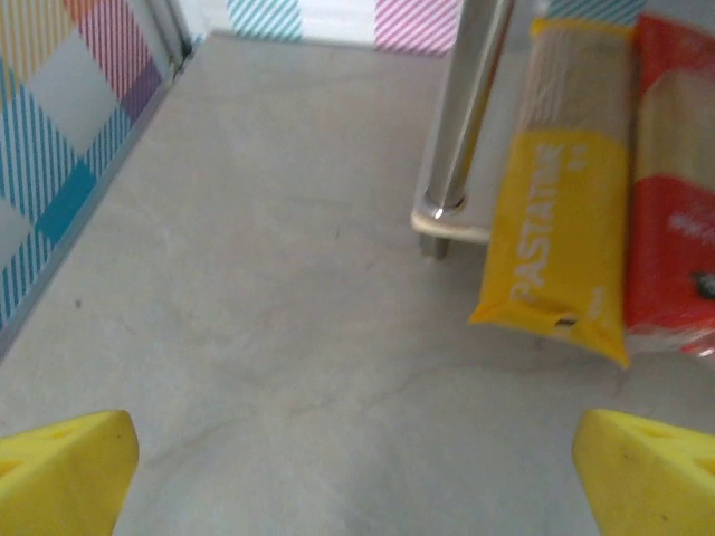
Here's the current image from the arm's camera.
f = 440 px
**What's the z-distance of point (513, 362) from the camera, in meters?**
About 0.313 meters.

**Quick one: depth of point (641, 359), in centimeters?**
Depth: 31.1 centimeters.

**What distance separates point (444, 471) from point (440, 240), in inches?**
Close to 6.4 inches.

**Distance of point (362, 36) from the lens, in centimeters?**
About 49.8 centimeters from the camera.

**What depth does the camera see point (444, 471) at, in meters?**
Close to 0.279 meters.

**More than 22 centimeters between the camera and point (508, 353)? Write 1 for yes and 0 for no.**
1

